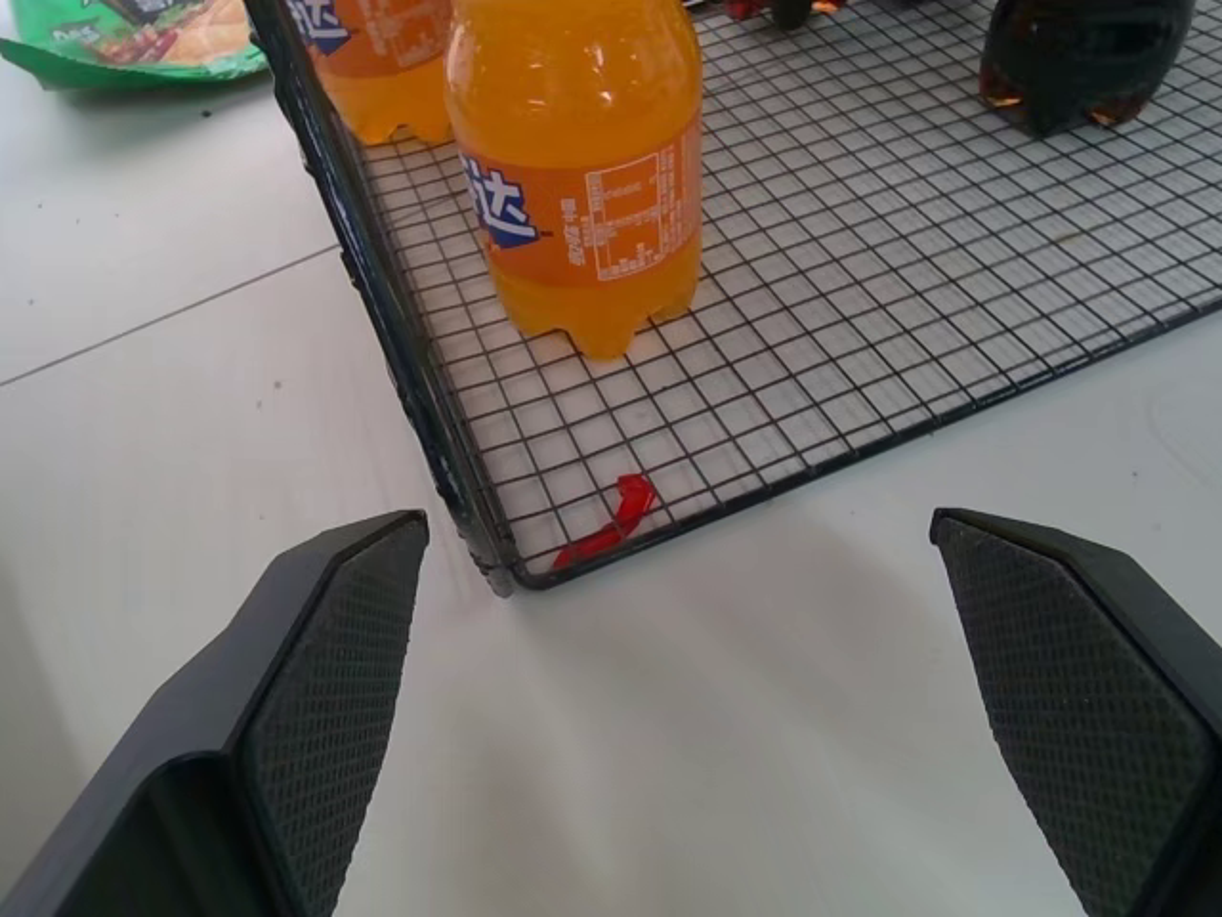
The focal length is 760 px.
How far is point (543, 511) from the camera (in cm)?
19.7
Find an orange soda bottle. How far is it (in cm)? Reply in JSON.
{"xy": [577, 165], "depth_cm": 17.1}
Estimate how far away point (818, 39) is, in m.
0.33
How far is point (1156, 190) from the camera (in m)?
0.25
